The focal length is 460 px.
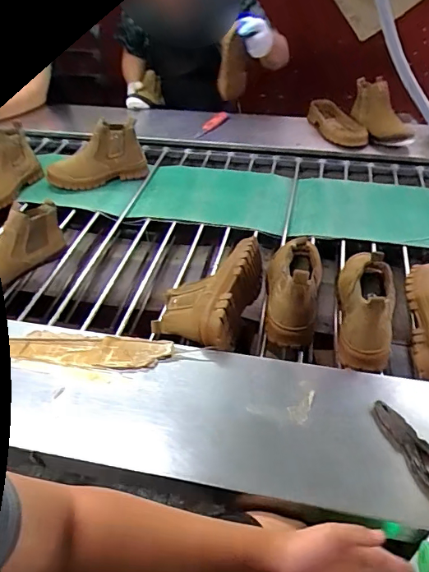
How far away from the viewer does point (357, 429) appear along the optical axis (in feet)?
2.299

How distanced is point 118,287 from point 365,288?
1.039 m

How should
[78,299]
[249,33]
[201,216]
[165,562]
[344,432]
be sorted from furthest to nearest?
[78,299] → [249,33] → [201,216] → [344,432] → [165,562]

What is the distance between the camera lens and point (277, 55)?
1441 millimetres

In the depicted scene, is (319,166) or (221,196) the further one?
(319,166)

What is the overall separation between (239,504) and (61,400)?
327 millimetres

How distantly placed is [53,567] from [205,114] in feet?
4.667

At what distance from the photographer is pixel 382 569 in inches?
19.48

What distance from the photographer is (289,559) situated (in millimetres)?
461

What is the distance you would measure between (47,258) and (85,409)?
1.354 feet

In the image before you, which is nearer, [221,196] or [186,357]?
[186,357]

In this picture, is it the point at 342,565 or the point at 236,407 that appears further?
the point at 236,407

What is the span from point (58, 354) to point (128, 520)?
408 millimetres

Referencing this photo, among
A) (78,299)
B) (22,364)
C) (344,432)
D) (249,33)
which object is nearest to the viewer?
(344,432)

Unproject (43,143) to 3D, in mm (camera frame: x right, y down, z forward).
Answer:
(-579, -482, 1550)

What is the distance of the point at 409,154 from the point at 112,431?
1.206 meters

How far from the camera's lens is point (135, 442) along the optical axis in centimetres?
68.7

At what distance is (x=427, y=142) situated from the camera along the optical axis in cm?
141.0

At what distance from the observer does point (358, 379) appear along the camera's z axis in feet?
2.528

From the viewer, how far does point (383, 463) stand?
653mm

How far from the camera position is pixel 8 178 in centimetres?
123.9

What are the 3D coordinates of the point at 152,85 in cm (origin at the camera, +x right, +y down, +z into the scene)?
(-22.9, -74.2, 169.4)

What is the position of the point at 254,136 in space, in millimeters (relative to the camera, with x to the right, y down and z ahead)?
(133, -502, 1534)
